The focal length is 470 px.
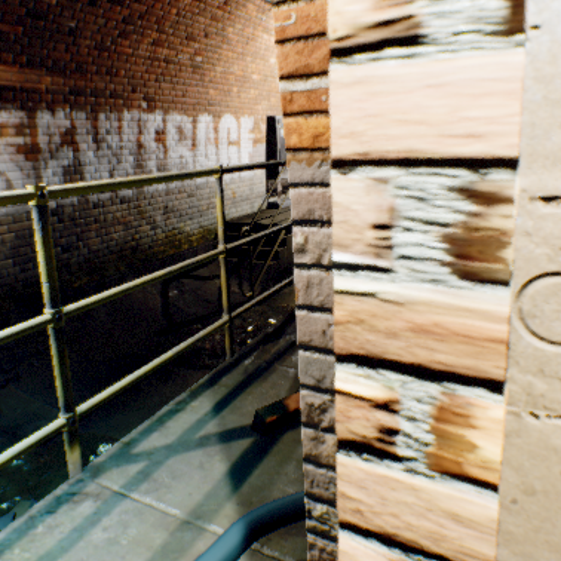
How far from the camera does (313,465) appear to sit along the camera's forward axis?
1168mm

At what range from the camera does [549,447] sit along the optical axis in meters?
0.80

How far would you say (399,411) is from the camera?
1.81 feet

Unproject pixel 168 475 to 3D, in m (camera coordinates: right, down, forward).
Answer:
(-0.48, 0.82, 2.10)

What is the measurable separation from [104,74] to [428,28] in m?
6.19

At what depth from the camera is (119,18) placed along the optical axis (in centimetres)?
538

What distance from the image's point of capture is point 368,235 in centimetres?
51

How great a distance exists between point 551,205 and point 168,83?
22.8ft

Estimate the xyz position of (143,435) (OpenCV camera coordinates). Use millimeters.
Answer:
(-675, 743, 2378)

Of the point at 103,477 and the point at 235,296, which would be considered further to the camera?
the point at 235,296

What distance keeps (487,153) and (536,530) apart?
706mm

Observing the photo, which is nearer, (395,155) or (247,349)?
(395,155)

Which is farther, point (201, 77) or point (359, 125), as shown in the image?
point (201, 77)

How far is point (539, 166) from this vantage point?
0.69 meters

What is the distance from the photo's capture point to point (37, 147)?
5102mm

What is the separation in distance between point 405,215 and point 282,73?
58cm

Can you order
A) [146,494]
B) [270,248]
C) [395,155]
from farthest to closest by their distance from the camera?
[270,248] → [146,494] → [395,155]

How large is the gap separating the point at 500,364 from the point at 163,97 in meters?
7.10

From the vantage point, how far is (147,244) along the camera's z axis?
6.92 metres

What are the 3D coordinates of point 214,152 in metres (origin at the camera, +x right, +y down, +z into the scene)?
(-1.17, -2.29, 8.12)

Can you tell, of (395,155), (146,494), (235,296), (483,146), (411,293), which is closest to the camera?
(483,146)

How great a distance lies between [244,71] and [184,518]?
25.9ft

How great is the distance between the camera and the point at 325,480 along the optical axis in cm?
116
